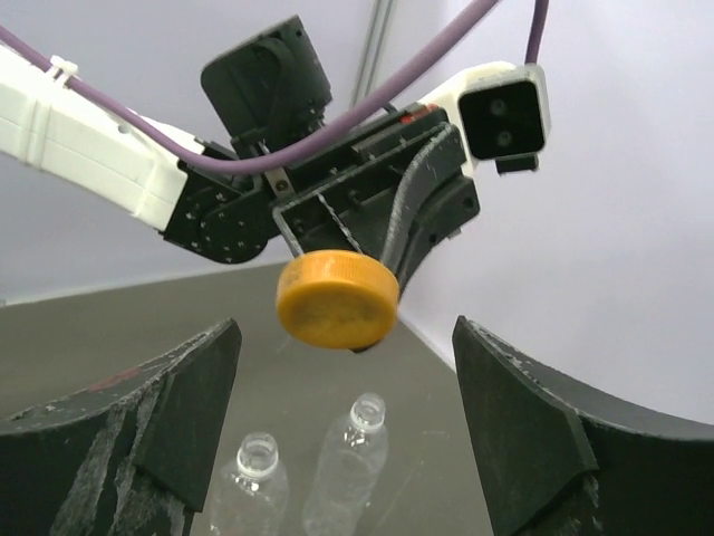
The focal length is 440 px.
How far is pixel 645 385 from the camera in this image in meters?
0.589

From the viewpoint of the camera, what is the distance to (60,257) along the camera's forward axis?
0.740 m

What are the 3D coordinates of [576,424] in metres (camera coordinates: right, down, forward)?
(0.036, 0.025, 0.071)

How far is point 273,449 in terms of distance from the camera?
342 millimetres

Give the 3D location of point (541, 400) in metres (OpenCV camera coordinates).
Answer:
(0.035, 0.025, 0.083)

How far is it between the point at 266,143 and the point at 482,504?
547mm

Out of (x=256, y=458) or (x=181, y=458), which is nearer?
(x=181, y=458)

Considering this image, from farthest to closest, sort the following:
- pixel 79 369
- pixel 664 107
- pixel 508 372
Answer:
pixel 79 369 > pixel 664 107 > pixel 508 372

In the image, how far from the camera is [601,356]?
0.628m

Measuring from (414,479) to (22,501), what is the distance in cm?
60.0

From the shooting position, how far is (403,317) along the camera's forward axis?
90.5 cm

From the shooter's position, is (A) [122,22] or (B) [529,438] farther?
(A) [122,22]

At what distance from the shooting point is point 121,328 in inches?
26.59

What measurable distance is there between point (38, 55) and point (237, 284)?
60.9cm

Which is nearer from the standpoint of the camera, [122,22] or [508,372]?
[508,372]

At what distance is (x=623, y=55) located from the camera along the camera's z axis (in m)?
0.555

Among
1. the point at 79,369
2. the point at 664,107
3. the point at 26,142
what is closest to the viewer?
the point at 26,142

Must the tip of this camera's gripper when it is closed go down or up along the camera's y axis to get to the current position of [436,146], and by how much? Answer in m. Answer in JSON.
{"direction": "up", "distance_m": 0.080}

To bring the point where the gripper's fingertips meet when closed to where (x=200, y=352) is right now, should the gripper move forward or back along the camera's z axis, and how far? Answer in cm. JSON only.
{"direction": "back", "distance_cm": 3.8}

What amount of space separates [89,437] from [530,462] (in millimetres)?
79

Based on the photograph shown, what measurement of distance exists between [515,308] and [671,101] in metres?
0.355

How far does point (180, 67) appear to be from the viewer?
0.690 m

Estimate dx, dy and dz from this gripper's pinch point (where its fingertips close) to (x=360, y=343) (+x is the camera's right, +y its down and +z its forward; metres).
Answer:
(0.005, 0.004, 0.002)

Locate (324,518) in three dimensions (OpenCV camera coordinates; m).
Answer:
(-0.034, 0.260, 0.456)

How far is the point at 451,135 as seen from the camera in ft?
0.702

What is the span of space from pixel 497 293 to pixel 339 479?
17.67 inches

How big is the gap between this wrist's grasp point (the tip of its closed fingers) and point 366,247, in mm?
51
